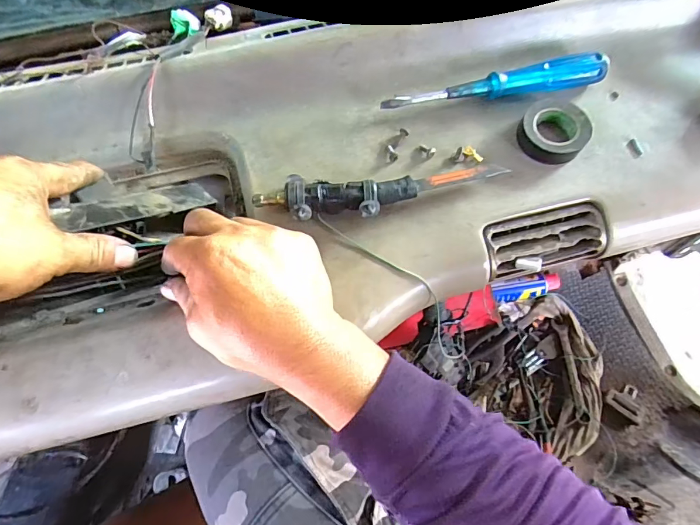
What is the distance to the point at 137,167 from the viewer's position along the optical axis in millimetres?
382

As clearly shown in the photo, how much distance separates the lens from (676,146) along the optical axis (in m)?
0.364

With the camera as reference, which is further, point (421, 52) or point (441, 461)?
point (421, 52)

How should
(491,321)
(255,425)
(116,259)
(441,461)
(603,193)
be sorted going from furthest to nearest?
(491,321), (255,425), (603,193), (116,259), (441,461)

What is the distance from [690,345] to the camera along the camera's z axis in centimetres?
132.0

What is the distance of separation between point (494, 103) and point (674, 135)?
0.149 metres

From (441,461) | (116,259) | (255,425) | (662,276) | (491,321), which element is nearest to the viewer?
(441,461)

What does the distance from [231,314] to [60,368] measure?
14.3 cm

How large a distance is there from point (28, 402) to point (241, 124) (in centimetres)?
26.1

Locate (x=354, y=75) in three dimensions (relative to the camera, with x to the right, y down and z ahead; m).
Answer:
(0.003, -0.164, 0.385)

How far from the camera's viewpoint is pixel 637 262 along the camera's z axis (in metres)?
1.418

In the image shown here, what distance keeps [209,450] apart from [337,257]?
220mm

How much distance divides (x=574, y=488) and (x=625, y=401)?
2.309 feet

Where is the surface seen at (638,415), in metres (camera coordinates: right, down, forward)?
(0.526, 0.278, 0.805)

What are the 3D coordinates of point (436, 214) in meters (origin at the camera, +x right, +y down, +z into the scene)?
(0.068, -0.038, 0.348)

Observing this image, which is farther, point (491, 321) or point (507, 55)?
point (491, 321)

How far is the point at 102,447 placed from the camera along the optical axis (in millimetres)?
763

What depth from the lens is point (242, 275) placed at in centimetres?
26.3

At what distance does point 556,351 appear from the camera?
2.779 ft

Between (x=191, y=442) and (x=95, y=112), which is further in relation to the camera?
(x=191, y=442)

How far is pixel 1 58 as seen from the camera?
0.443 meters

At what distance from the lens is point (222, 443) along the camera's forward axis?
1.303 ft

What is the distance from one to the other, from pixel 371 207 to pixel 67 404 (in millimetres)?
253
